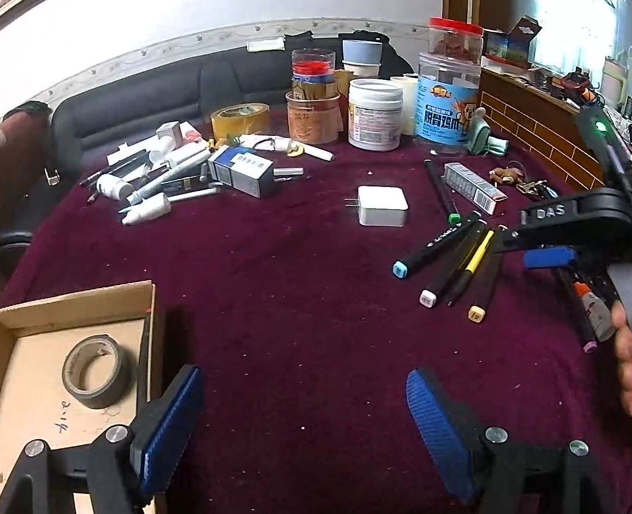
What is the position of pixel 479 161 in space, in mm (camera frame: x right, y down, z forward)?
(273, -164, 463)

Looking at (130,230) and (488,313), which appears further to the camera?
(130,230)

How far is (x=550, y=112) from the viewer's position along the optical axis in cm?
80.3

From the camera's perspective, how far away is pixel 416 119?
0.470m

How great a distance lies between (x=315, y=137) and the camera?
477 millimetres

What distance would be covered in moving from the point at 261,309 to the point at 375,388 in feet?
0.366

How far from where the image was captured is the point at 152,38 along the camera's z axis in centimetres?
117.0

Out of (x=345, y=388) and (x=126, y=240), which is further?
(x=126, y=240)

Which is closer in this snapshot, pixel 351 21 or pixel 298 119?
pixel 298 119

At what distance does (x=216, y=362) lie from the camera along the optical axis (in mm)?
216

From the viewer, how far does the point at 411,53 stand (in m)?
1.547

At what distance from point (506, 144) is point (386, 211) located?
33.3 centimetres

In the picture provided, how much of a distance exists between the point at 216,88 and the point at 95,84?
29.51 inches

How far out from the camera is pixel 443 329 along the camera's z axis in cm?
23.5

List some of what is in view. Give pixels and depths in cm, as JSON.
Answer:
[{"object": "tape roll", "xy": [98, 371], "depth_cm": 19.8}, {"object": "charger", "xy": [383, 206], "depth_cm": 32.2}]

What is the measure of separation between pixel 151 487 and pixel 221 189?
14.85 inches

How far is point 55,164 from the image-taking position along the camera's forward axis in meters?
1.126

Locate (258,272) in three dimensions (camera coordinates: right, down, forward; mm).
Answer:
(-52, 14, 285)
